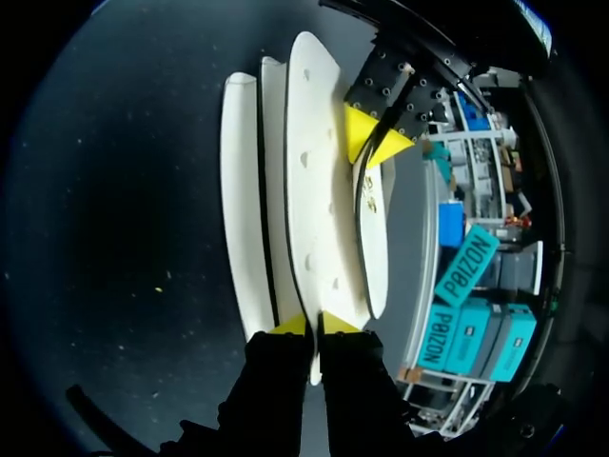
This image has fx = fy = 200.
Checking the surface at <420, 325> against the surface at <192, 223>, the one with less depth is the surface at <192, 223>.
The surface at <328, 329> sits 3 in from the camera.
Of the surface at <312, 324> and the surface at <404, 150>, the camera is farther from the surface at <404, 150>.
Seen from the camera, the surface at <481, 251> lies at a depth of 24 in.
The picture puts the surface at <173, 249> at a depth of 4 in.
